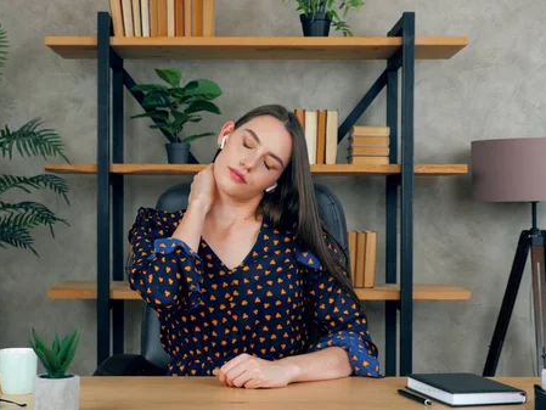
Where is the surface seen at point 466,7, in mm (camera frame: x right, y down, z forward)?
(804, -819, 3688)

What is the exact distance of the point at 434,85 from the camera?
3698 mm

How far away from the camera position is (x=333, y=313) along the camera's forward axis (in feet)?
6.62

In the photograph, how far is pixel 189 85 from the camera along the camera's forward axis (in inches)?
127

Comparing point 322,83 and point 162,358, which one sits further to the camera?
point 322,83

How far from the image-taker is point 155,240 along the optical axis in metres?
2.07

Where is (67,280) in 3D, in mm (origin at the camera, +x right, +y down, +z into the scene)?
(-865, 318, 3681)

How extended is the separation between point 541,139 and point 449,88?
2.02ft

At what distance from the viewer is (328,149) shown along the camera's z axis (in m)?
3.33

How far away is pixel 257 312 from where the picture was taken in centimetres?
212

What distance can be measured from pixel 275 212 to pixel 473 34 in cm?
187

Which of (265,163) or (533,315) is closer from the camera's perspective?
(265,163)

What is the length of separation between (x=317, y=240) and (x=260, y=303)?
21 cm

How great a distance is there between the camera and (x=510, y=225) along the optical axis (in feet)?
12.2

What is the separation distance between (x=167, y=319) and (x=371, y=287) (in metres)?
1.33

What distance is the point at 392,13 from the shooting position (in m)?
3.68

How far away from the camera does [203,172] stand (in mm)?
2111

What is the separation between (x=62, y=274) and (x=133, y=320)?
36cm

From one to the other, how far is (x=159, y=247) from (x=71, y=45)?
157 cm

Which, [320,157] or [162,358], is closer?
[162,358]

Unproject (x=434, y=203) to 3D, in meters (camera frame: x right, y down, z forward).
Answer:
(0.68, -0.01, 3.71)
